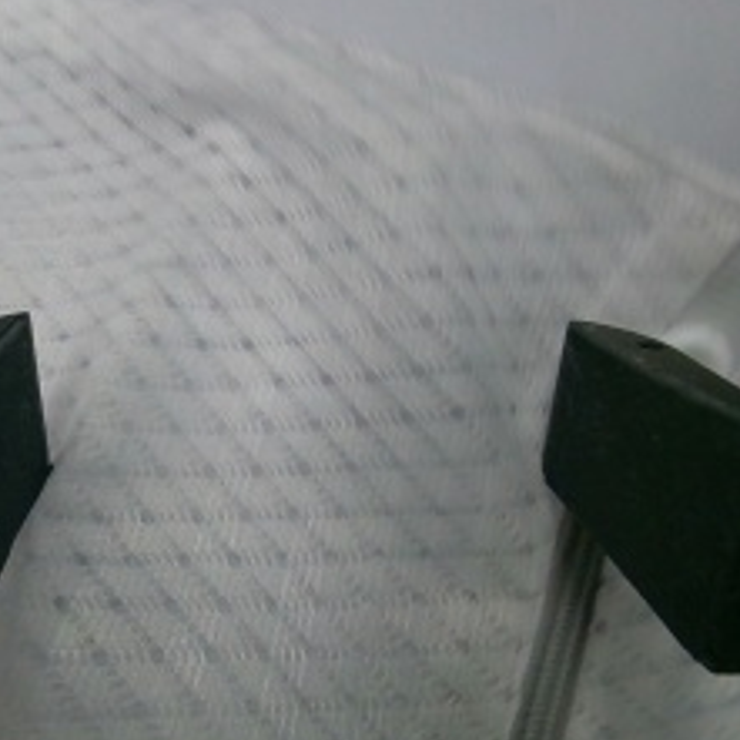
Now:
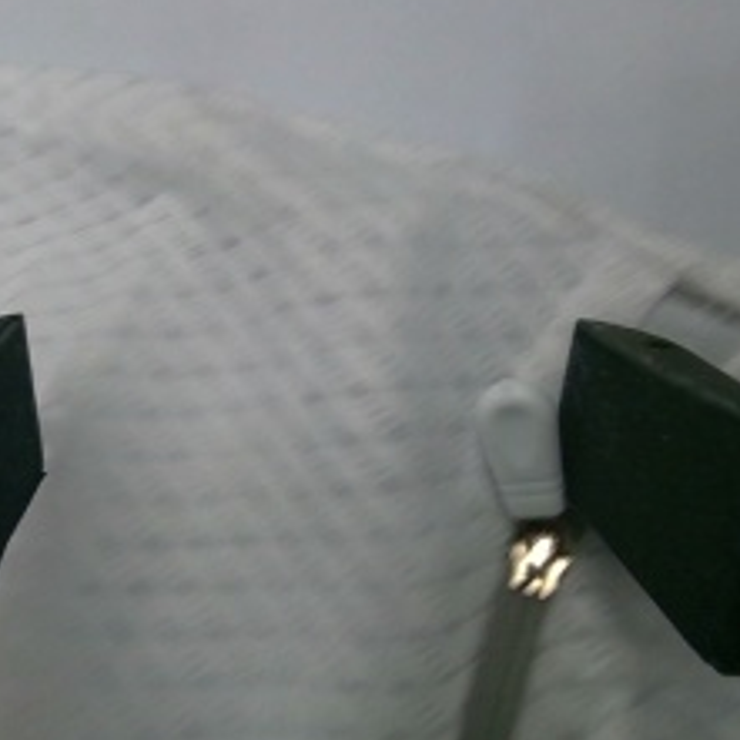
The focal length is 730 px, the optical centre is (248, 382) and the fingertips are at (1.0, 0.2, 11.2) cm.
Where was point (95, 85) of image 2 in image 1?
[148, 13]
